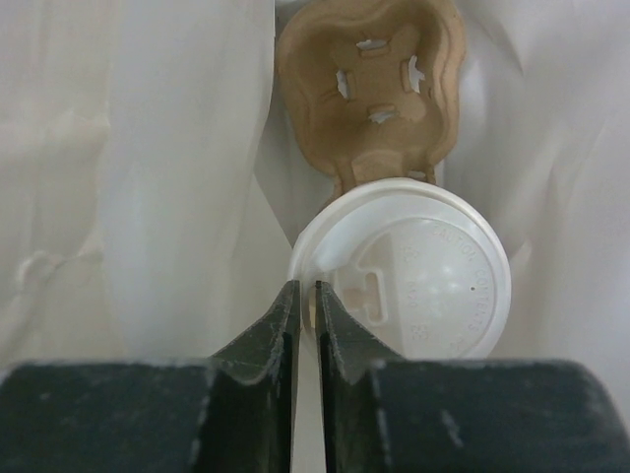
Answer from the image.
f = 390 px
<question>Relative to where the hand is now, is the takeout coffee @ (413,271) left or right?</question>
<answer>My answer: right.</answer>
